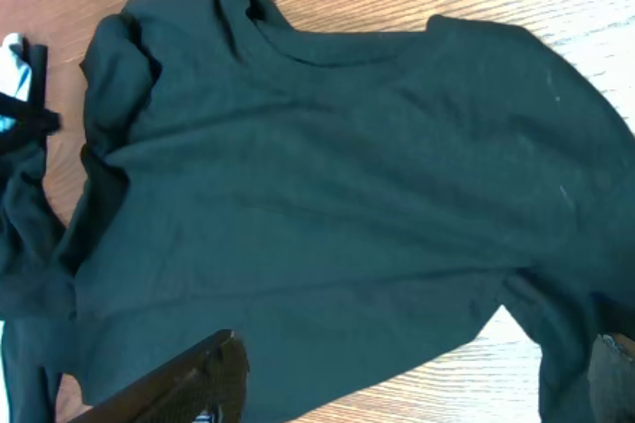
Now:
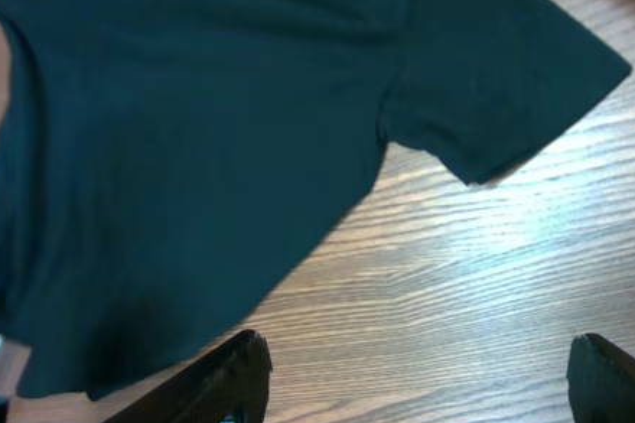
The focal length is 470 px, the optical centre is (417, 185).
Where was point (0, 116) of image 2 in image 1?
[72, 85]
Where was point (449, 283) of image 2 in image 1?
[502, 363]
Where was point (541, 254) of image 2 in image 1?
hidden
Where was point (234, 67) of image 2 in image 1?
[294, 69]
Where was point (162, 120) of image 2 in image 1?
[216, 115]
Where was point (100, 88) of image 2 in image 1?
[158, 69]
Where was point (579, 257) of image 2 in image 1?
out of view
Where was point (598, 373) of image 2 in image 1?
on the gripper
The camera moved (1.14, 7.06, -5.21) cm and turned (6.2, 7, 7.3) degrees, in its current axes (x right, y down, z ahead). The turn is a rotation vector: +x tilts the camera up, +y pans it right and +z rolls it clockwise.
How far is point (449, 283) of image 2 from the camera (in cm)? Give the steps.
In image 1: (502, 363)
Lens distortion: small
With the camera's turn undone = (502, 363) rotated by (-6.2, -7, -7.3) degrees = (472, 411)
Disparity in y = 411 - 283 = 128 px
Pixels from centre = 411 - 185 = 226 px
Depth = (focal length * move down - pixels from centre * move ahead) / disparity = (470 * 7.06 - 226 * (-5.21)) / 128 = (3318.2 - (-1177.46)) / 128 = 4495.66 / 128 = 35.1 cm
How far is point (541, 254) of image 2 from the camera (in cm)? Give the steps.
In image 1: hidden, so can't triangulate
Depth by eye ~ 32.9 cm
